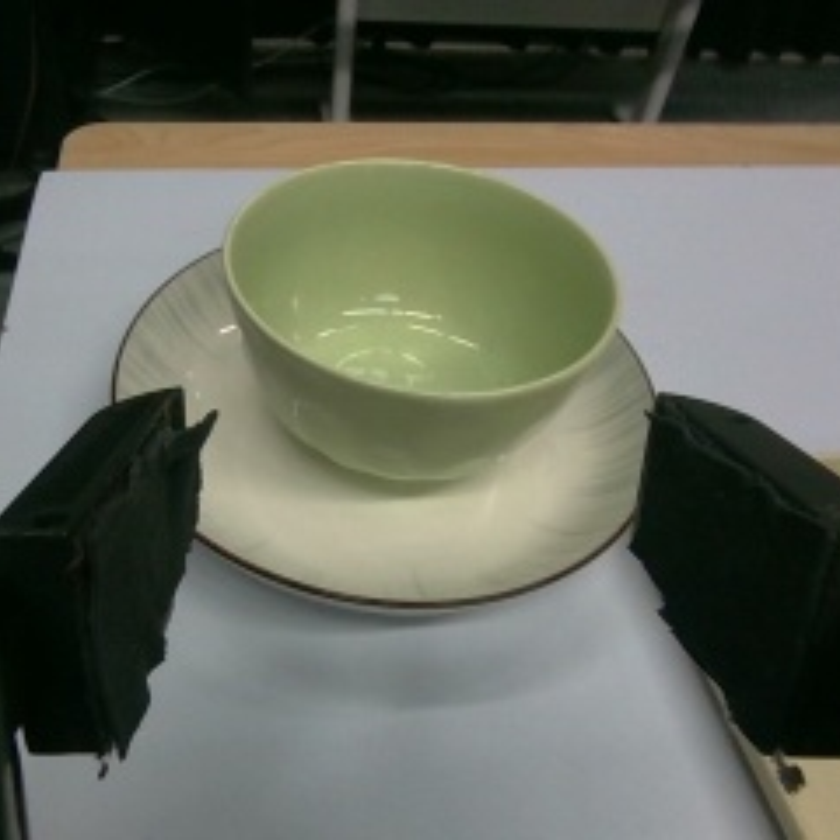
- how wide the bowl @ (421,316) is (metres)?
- Approximately 0.111 meters
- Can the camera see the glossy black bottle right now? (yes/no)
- No
